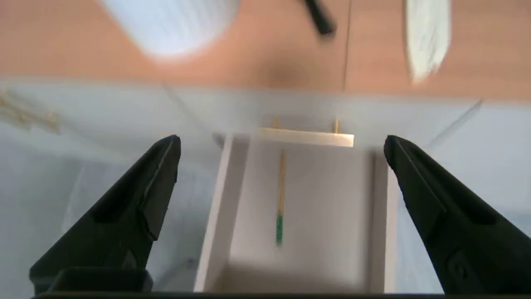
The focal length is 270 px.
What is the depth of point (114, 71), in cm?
33.0
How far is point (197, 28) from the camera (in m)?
0.310
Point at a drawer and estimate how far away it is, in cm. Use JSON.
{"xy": [333, 257], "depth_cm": 58.0}
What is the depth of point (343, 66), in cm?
28.0
